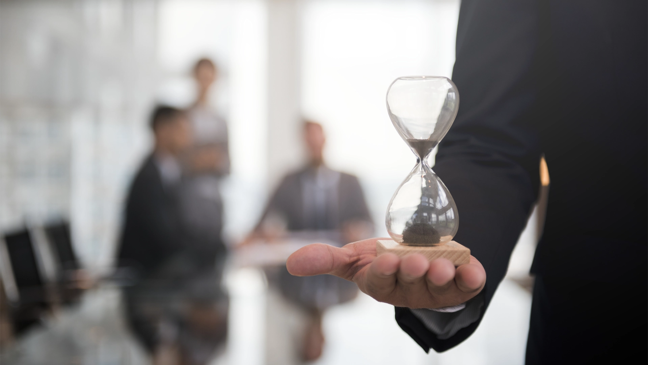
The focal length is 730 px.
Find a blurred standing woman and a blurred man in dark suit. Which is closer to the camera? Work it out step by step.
Blurred standing woman: pixel (206, 164), depth ≈ 361.5 cm
Blurred man in dark suit: pixel (156, 196), depth ≈ 322.6 cm
Depths: 322.6 < 361.5
Closer to the camera: blurred man in dark suit
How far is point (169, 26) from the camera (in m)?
5.026
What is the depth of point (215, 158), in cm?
362.4
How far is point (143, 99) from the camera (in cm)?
499.4
